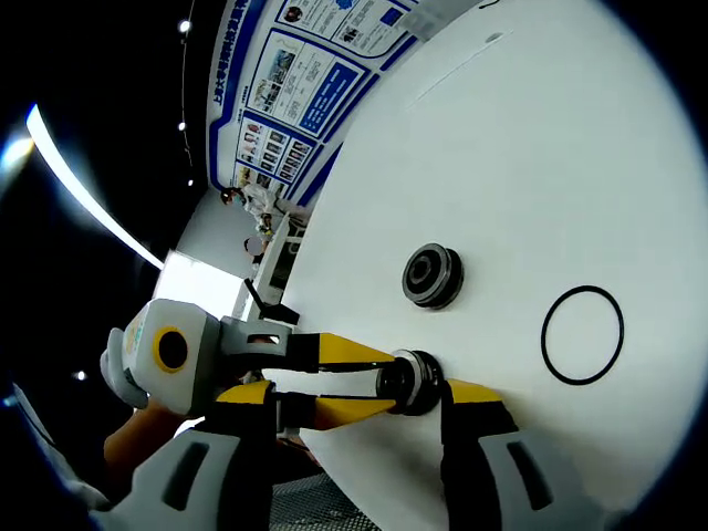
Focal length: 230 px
<question>At what distance from the camera does the surface at (208, 274) appear? Round it. Reply in plain English.</question>
<answer>The surface at (208, 274) lies at roughly 3.5 metres from the camera.</answer>
<question>Camera-to-surface at (284, 145) range? Round it. Reply in plain English.</question>
<answer>The surface at (284, 145) appears at a camera distance of 2.6 metres.</answer>
<question>the depth at the surface at (331, 325)? Round it. Reply in plain English.</question>
<answer>The surface at (331, 325) lies at roughly 0.3 metres from the camera.</answer>
<question>Determine the distance from the surface at (429, 132) to the surface at (236, 268). Round it. Reply in plain English.</question>
<answer>Measured in 3D, the distance from the surface at (429, 132) to the surface at (236, 268) is 4.2 metres.</answer>
<question>What distance separates the surface at (236, 268) from the camera? Round it. Reply in plain English.</question>
<answer>The range from the camera to the surface at (236, 268) is 3.8 metres.</answer>
